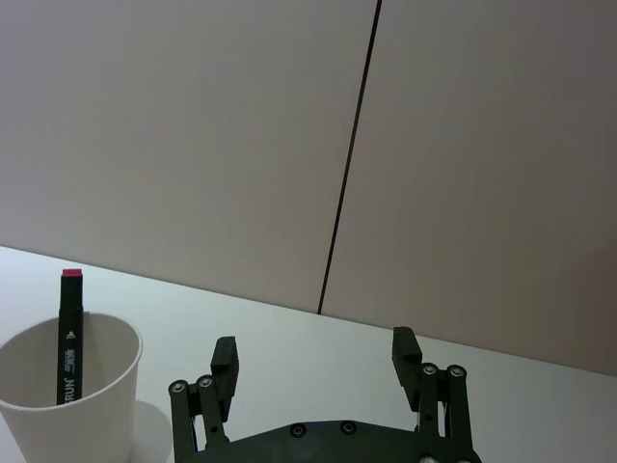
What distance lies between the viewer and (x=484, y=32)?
337mm

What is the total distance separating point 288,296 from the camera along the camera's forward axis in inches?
19.60

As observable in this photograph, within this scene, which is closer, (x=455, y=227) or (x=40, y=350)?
(x=40, y=350)

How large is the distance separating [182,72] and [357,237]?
264 mm

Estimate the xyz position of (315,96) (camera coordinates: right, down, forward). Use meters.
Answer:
(0.009, -0.138, 0.388)

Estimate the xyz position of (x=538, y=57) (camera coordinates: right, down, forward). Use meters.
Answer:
(0.208, -0.157, 0.337)

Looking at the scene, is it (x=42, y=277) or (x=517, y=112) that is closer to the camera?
(x=517, y=112)

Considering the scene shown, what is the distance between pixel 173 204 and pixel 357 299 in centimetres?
26.0

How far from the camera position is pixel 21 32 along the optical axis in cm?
41.4

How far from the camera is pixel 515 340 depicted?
467mm

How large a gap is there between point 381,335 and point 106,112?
16.77 inches

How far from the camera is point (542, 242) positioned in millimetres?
407

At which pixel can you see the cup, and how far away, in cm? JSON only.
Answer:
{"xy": [82, 429], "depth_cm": 22.8}

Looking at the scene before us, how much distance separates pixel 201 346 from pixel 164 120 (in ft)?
0.851

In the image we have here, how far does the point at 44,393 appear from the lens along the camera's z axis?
0.895 feet

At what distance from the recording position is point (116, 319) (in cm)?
28.5

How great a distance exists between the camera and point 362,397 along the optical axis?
395 millimetres

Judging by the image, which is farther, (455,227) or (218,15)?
(455,227)
